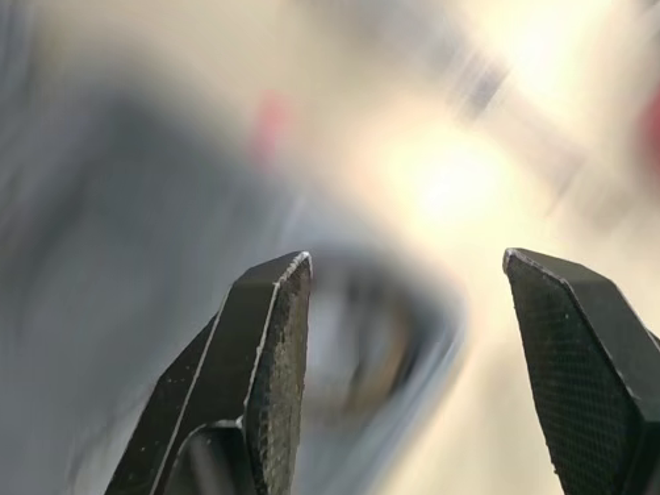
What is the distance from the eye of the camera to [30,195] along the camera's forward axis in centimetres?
12.8

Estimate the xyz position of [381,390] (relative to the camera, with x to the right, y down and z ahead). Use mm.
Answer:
(14, 39, 142)

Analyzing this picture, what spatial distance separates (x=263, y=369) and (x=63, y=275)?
8.5 centimetres

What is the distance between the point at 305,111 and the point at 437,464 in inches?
4.30

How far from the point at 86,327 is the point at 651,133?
0.604ft

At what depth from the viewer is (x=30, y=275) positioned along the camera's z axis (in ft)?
0.422

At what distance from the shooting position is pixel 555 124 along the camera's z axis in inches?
6.47

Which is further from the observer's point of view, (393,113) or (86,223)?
(393,113)

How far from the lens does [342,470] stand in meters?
0.139

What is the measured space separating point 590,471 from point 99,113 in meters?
0.133

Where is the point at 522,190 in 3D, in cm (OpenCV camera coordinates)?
(6.2, -1.8, 16.2)

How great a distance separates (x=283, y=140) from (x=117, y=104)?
0.044 meters

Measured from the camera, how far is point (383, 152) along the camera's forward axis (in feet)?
0.505

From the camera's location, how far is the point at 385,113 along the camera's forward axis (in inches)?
6.07

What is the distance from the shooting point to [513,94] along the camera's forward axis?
162mm

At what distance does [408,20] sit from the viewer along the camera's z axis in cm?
15.5

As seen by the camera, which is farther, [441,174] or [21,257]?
[441,174]

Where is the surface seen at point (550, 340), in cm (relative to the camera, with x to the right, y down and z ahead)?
(3.4, 1.4, 7.9)

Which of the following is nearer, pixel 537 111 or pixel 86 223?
pixel 86 223

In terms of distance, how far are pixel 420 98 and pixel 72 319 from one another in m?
0.114

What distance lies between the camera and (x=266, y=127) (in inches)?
5.81
